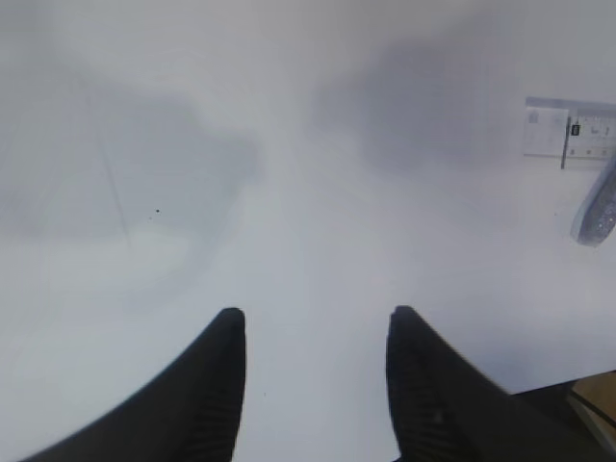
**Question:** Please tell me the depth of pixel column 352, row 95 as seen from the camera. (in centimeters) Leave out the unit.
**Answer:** 22.1

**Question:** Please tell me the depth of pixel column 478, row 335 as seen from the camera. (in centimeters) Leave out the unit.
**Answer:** 24.6

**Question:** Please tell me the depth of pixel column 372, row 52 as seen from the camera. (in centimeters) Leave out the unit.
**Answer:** 21.9

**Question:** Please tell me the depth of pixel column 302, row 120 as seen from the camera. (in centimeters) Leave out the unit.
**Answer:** 21.9

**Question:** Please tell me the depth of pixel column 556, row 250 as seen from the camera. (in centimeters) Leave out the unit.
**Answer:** 24.5

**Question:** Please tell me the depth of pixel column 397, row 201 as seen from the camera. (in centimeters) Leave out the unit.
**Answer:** 23.1

